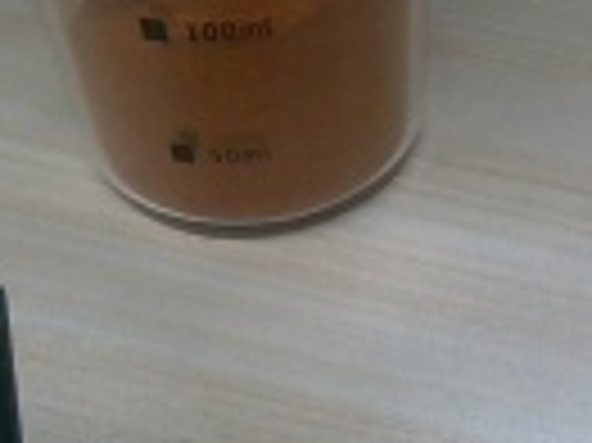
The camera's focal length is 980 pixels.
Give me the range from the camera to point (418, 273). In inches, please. 7.9in
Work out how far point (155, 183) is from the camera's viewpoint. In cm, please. 20.6cm
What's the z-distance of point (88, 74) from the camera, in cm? 19.5cm
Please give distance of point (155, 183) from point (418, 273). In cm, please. 5.7cm
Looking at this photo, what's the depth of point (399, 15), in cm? 19.3cm
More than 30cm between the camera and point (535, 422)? No
